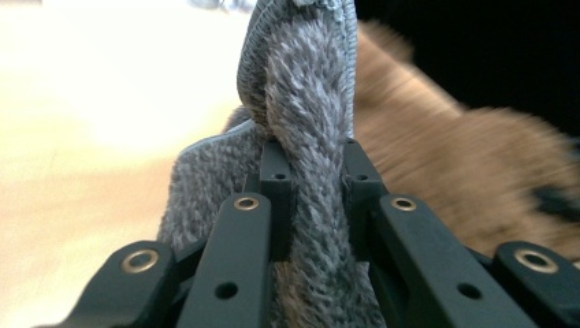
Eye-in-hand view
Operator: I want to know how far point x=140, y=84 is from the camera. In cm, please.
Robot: Roughly 29.4 centimeters from the viewpoint.
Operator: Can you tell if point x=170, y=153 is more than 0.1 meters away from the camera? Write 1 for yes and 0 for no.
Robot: 1
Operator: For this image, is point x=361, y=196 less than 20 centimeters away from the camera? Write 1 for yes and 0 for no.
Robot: 1
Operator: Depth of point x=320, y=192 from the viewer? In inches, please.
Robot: Close to 3.3 inches.
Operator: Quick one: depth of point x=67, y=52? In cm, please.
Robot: It's 29.1 centimeters away.
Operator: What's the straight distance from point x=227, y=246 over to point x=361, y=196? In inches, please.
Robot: About 1.6 inches, straight-line.
